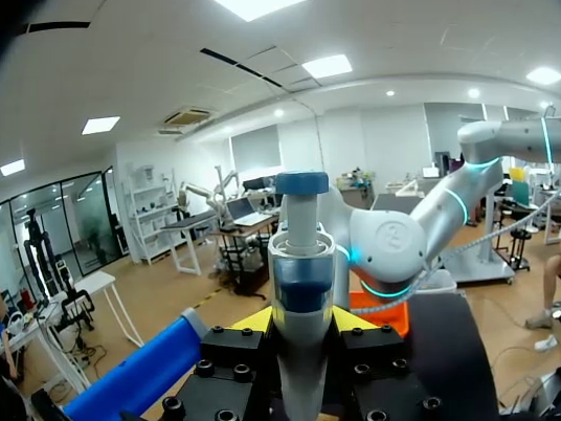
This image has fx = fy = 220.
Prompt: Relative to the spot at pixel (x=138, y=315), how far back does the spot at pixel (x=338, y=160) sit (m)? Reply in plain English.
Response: Depth difference is 3.00 meters.

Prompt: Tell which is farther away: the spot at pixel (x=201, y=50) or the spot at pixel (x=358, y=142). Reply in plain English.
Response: Farther: the spot at pixel (x=358, y=142)

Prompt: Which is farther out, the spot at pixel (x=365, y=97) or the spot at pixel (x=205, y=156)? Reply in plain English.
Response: The spot at pixel (x=205, y=156) is deeper.

